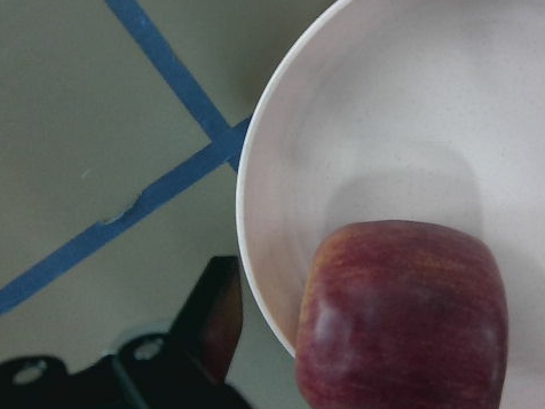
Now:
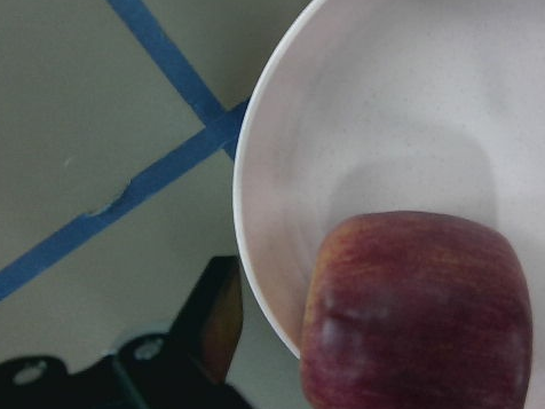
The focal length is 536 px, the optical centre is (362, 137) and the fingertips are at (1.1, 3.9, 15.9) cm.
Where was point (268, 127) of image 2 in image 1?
[269, 142]
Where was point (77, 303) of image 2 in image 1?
[89, 305]
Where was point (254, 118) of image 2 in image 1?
[256, 132]
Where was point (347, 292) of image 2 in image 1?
[338, 293]
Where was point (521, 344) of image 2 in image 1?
[496, 342]
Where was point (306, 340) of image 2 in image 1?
[300, 338]
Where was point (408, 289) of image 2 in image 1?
[393, 290]
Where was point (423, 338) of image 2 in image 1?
[406, 335]
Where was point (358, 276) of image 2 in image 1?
[348, 279]
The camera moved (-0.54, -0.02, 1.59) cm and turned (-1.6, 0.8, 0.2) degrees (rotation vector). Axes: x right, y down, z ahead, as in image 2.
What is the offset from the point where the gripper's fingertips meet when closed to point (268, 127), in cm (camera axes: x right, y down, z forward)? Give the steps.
Same point in image 1: (269, 142)
Lens distortion: small
Without the rotation = (269, 142) rotated by (1.6, -0.8, -0.2) degrees = (261, 127)
Disparity in x = 261 − 268 = -7 px, too small to triangulate
Estimated depth ≈ 17.9 cm
Right of the camera = (x − centre x) × depth ÷ focal length = (268 − 362) × 17.9 ÷ 536 = -3.1 cm
Down from the camera = (y − centre y) × depth ÷ focal length = (127 − 137) × 17.9 ÷ 536 = -0.3 cm
Offset = (right, down, depth) − fingertips = (-3.1, -0.3, 17.9) − (1.1, 3.9, 15.9) = (-4.2, -4.2, 2.0) cm
Would the fingertips close on that exact spot? no
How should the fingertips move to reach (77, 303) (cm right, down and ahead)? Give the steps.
Same point in image 1: (89, 305)
Lens distortion: small
Without the rotation = (89, 305) rotated by (1.6, -0.8, -0.2) degrees = (82, 291)
Disparity in y = 291 − 303 = -12 px
Pixels from centre = 291 − 137 = 154 px
Depth = (focal length × move down − pixels from centre × move ahead) ÷ disparity = (536 × (-0.02) − 154 × 1.59) ÷ (-12) = (-10.72 − 244.86) ÷ (-12) = -255.58 ÷ (-12) = 21.3 cm
Right of the camera = (x − centre x) × depth ÷ focal length = (77 − 362) × 21.3 ÷ 536 = -11.3 cm
Down from the camera = (y − centre y) × depth ÷ focal length = (303 − 137) × 21.3 ÷ 536 = 6.6 cm
Offset = (right, down, depth) − fingertips = (-11.3, 6.6, 21.3) − (1.1, 3.9, 15.9) = (-12.4, 2.7, 5.4) cm
Would the fingertips close on that exact spot? no
